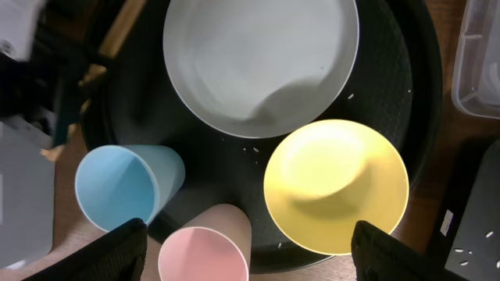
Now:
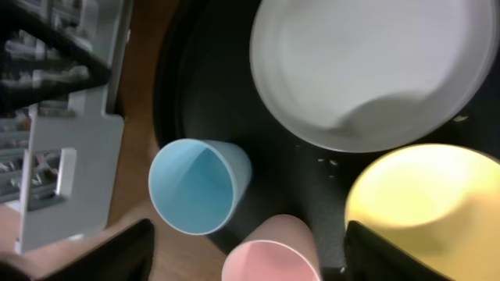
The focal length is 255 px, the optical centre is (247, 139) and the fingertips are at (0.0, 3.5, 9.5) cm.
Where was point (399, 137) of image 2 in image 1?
[304, 118]
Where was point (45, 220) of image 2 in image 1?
out of view
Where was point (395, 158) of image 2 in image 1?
[298, 137]
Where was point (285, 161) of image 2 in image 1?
[214, 155]
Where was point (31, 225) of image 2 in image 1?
out of view
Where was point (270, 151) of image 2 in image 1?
[199, 148]
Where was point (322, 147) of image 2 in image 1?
[241, 136]
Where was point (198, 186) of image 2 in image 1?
[129, 191]
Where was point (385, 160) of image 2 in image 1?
[289, 140]
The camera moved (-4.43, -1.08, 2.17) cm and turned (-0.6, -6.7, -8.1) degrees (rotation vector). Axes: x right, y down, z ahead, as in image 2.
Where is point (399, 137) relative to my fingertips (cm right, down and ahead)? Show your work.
In image 1: (304, 118)
Lens distortion: small
Corrected for the turn = (304, 118) rotated by (0.6, 6.7, 8.1) degrees = (339, 125)
Disparity in x = 339 − 399 = -60 px
Pixels from centre = 339 − 247 = 92 px
Depth = (focal length × move right − pixels from centre × move ahead) / disparity = (255 × (-4.43) − 92 × 2.17) / (-60) = (-1129.65 − 199.64) / (-60) = -1329.29 / (-60) = 22.2 cm
Right of the camera ≈ 13.4 cm
Down from the camera ≈ -0.2 cm
Offset = (right, down, depth) − fingertips = (13.4, -0.2, 22.2) − (0.0, 3.5, 9.5) = (13.4, -3.7, 12.7) cm
Would closing now pinch that exact spot? no
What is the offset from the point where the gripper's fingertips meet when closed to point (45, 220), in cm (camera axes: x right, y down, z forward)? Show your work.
In image 1: out of view, so can't triangulate
Depth ≈ 25.7 cm
Right of the camera ≈ -20.7 cm
Down from the camera ≈ 8.3 cm
Offset = (right, down, depth) − fingertips = (-20.7, 8.3, 25.7) − (0.0, 3.5, 9.5) = (-20.7, 4.8, 16.2) cm
Would closing now pinch that exact spot? no
